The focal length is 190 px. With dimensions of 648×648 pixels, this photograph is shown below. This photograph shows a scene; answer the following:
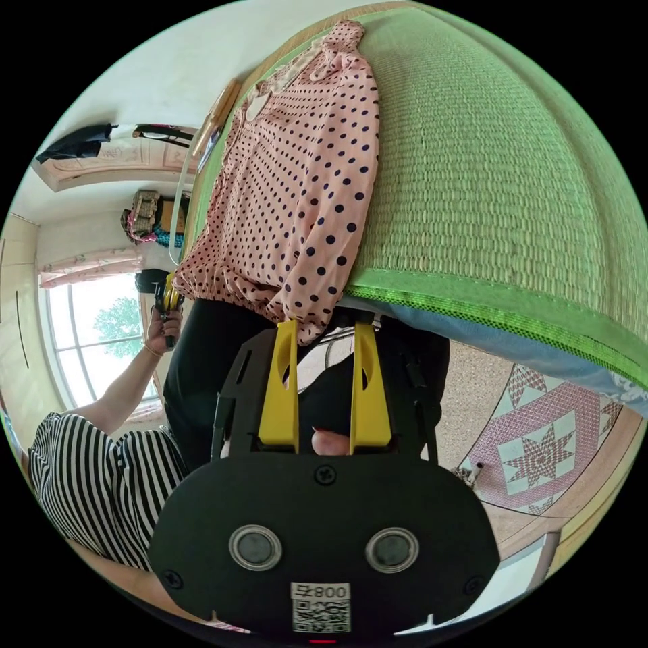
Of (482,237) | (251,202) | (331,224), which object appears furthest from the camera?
(251,202)

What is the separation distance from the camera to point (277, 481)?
0.137ft

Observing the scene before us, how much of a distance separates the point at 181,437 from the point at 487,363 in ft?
2.884

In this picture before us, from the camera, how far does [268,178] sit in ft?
0.693

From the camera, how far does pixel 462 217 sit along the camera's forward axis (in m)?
0.086

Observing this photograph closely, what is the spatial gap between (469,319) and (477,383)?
2.138 feet

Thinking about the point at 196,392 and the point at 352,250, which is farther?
the point at 196,392

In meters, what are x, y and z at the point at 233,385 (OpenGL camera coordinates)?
(-0.041, -0.026, -0.076)

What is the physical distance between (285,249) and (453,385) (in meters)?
0.706

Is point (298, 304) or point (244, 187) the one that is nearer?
point (298, 304)

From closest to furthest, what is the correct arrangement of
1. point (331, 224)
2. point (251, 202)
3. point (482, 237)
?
point (482, 237)
point (331, 224)
point (251, 202)

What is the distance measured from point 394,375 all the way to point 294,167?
23.9cm

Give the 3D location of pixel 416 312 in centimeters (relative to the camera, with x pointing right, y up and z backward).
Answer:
(6.7, 1.1, -13.1)

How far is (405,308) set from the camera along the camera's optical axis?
13.4 centimetres

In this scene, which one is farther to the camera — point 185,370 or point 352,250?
point 185,370

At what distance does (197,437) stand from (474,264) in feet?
1.542

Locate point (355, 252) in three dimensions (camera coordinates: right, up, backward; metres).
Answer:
(0.022, 0.057, -0.136)

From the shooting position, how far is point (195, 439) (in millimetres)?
287

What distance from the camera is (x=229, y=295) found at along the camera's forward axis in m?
0.279

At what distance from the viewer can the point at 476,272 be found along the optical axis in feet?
0.281

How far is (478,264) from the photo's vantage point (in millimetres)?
84

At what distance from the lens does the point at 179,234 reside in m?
1.852
